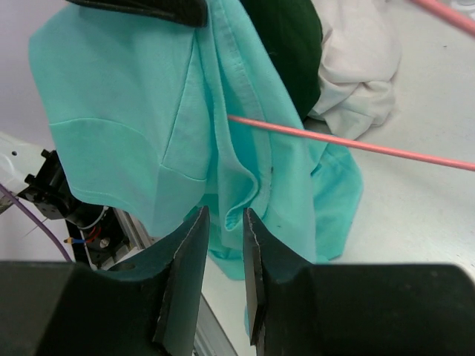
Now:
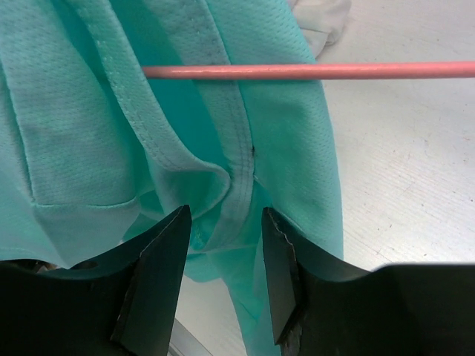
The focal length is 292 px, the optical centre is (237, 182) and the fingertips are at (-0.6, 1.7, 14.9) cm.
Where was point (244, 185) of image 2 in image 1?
[265, 192]
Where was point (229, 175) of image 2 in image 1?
[258, 183]
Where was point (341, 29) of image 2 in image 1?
[385, 116]
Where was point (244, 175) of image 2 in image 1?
[266, 185]
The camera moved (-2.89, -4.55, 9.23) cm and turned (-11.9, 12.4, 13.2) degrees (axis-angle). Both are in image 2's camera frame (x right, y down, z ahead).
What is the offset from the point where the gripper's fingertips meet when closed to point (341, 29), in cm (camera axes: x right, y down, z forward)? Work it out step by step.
Same point in image 1: (385, 116)
Lens distortion: small
Corrected for the turn = (385, 116) rotated by (11.9, -12.4, -13.2) degrees = (296, 30)
Parallax in x = 296 - 341 = -45 px
Pixels from centre = 296 - 237 = 59 px
Depth = (focal length * move right - pixels from centre * move ahead) / parallax = (292 * (-2.89) - 59 * 9.23) / (-45) = (-843.88 - 544.57) / (-45) = -1388.45 / (-45) = 30.9 cm
Right of the camera ≈ 11.1 cm
Down from the camera ≈ -16.4 cm
Offset = (right, down, depth) - fingertips = (11.1, -16.4, 30.9) - (-0.6, 1.7, 14.9) = (11.7, -18.1, 16.0) cm
Between the fingers? no
